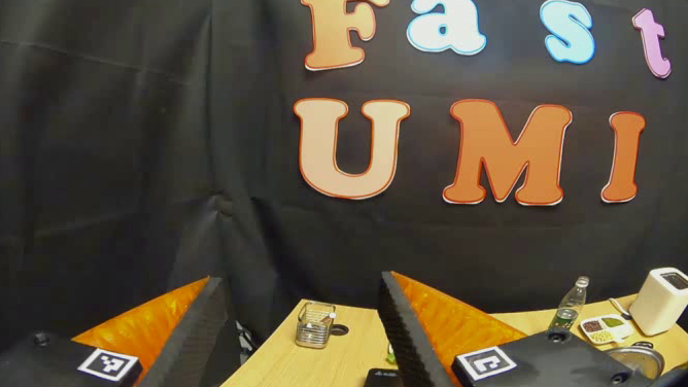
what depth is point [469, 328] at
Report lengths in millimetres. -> ~101 millimetres.
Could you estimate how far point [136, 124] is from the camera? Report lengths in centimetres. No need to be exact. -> ~64 centimetres.
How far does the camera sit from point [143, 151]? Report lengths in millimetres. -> ~672 millimetres.
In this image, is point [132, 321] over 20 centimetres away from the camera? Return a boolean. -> False
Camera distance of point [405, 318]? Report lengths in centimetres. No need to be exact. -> ~11 centimetres.
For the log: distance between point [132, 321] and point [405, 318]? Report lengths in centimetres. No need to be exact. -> ~10 centimetres.
